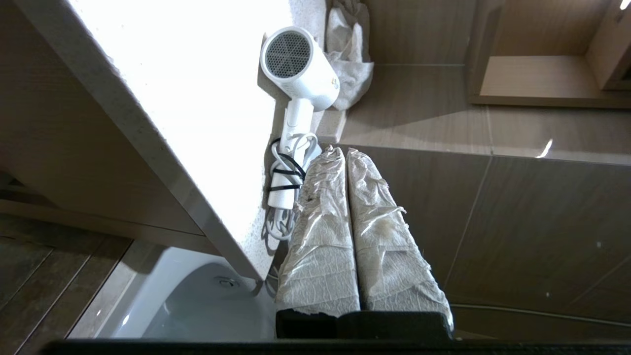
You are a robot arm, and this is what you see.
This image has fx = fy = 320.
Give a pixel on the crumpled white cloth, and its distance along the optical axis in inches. (350, 54), 23.0 inches
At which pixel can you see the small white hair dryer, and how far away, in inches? (301, 68), 15.6 inches
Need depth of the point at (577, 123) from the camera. I'd estimate 21.0 inches.
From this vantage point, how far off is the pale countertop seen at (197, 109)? 11.5 inches or so.
